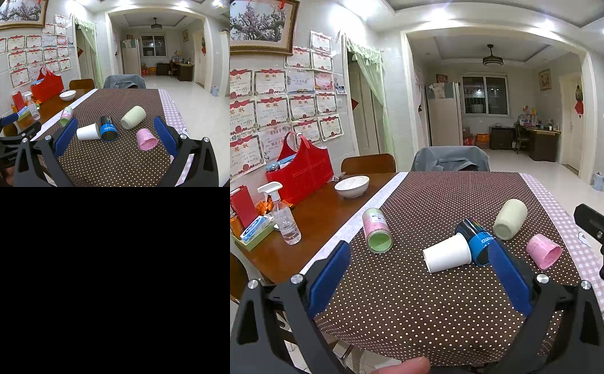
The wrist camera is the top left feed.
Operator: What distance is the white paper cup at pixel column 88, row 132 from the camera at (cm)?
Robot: 34.3 cm
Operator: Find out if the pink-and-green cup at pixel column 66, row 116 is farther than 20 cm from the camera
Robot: Yes
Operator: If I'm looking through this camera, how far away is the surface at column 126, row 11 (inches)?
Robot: 74.7 in
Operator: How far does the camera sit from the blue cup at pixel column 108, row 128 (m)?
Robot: 0.334 m
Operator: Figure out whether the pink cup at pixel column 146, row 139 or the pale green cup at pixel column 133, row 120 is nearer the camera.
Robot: The pink cup
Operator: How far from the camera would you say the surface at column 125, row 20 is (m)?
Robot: 2.998 m
